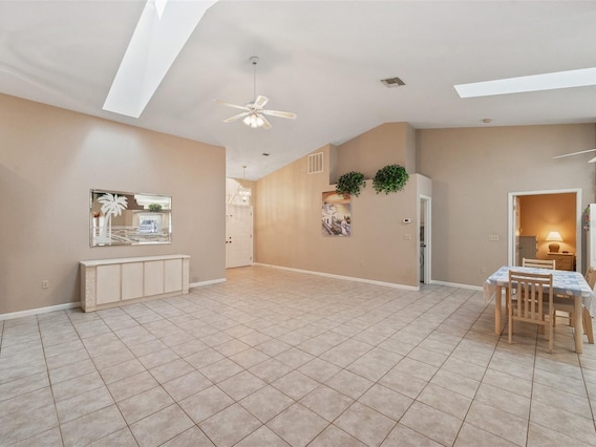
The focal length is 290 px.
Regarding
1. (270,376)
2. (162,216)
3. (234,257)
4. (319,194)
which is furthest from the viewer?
(234,257)

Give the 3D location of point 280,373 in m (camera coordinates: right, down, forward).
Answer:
(-0.17, 1.47, 2.84)

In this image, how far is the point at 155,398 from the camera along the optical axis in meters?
2.40

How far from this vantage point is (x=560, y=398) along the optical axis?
249cm

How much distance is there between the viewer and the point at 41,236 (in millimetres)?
4602

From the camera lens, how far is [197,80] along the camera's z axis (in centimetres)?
441

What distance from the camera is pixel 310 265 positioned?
336 inches

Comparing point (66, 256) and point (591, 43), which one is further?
point (66, 256)

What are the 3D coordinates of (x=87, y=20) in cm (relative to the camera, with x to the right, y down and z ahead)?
(-227, -219, 307)

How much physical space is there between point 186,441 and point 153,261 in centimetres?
411

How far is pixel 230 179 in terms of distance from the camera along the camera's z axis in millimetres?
9630

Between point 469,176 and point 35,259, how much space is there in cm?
857

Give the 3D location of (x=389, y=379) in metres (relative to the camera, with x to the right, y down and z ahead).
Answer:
(0.86, 1.47, 2.75)

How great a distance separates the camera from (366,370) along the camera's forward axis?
2.90 metres

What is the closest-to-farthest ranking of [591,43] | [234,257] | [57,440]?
[57,440], [591,43], [234,257]

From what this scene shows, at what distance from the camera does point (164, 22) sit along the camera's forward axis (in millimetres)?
3627

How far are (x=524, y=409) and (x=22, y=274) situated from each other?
648 cm

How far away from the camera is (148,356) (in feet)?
10.4

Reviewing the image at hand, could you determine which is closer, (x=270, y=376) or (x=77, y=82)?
(x=270, y=376)

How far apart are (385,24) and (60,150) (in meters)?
5.30

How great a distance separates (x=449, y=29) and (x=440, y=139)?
413 cm

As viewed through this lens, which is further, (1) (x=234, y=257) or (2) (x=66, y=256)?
(1) (x=234, y=257)

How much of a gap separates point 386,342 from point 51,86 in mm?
5912
